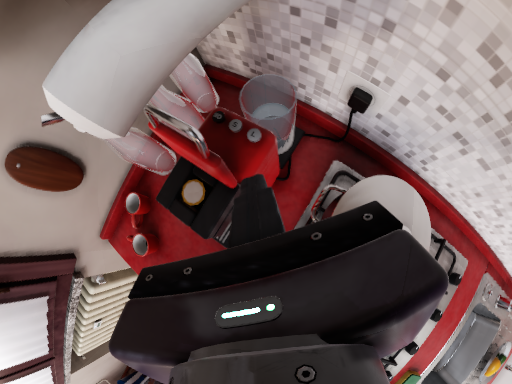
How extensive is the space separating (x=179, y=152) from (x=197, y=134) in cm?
10.1

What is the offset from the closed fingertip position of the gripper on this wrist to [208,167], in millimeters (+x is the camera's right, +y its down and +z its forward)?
(-43, -19, -5)

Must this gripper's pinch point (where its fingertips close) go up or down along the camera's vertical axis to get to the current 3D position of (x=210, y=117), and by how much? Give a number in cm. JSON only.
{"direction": "up", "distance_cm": 10.4}

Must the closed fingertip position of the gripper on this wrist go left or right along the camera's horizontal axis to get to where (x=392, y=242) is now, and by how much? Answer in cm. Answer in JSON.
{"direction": "right", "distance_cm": 4.2}

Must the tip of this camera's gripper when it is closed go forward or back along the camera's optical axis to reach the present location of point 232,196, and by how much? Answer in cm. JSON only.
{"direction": "forward", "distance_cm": 6.6}

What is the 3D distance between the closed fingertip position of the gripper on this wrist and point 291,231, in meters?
0.114

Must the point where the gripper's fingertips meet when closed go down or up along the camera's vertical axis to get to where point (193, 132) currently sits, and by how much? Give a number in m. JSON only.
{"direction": "up", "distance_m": 0.039}

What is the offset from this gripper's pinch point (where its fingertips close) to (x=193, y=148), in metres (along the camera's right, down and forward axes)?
(-0.054, -0.034, -0.019)

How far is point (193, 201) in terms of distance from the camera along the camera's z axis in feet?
0.847

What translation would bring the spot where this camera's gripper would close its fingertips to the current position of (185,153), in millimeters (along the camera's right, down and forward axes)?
(-71, -35, 8)

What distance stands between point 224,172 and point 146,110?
9.3cm

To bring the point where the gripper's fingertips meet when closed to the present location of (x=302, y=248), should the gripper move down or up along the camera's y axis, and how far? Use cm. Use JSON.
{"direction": "down", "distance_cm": 2.3}

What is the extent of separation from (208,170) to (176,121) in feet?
0.252

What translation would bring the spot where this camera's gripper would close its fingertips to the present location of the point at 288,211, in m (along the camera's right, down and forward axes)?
(0.072, 0.047, 0.253)

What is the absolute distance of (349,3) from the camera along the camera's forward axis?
0.144 m

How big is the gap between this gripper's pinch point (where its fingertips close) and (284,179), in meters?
0.259

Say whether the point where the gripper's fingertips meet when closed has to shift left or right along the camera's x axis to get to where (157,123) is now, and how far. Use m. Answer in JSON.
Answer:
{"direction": "left", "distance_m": 0.097}

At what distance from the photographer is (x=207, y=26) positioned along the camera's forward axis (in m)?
0.108

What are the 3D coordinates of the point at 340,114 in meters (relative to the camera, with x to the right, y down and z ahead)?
(0.181, -0.166, 0.383)

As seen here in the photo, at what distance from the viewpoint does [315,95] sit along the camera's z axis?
14.79 inches
